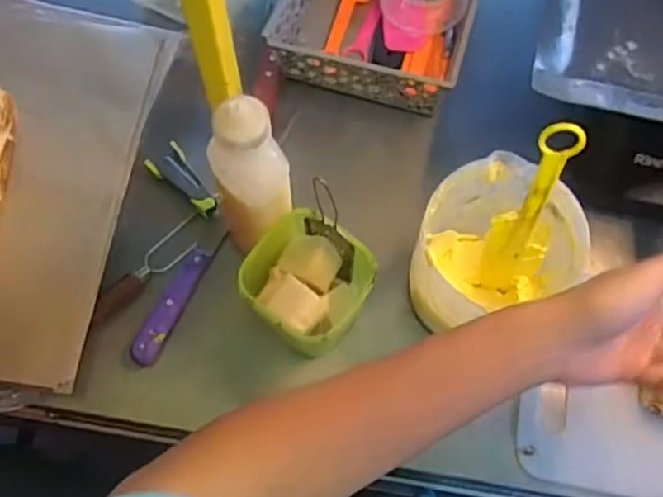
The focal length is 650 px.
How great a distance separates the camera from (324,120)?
706 millimetres

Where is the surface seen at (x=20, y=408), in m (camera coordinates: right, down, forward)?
(-0.278, 0.143, 0.576)

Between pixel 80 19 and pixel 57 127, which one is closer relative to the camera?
pixel 57 127

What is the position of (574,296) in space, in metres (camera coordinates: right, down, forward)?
(0.147, 0.029, 0.401)

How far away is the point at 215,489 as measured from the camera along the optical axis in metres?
0.35

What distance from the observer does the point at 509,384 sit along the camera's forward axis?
15.57 inches

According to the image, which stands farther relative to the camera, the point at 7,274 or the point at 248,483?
the point at 7,274

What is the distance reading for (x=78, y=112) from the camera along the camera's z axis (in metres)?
0.66

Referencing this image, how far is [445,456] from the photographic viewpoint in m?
0.63

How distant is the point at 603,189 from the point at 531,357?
0.32 m

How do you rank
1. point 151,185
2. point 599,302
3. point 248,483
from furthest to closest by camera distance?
point 151,185 > point 599,302 > point 248,483

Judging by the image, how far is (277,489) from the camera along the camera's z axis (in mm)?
356

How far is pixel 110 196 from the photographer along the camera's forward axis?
0.64 metres

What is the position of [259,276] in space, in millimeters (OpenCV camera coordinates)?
(-60, 23, 537)

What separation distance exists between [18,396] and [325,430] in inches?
13.45

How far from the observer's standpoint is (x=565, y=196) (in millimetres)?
528

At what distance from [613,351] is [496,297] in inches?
7.64

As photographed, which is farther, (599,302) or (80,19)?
(80,19)

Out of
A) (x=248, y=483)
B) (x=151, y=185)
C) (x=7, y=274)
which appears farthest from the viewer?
(x=151, y=185)

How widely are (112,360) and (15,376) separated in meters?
0.08

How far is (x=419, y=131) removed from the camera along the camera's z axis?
710mm

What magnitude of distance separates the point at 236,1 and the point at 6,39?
0.806 ft

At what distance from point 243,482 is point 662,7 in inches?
21.57
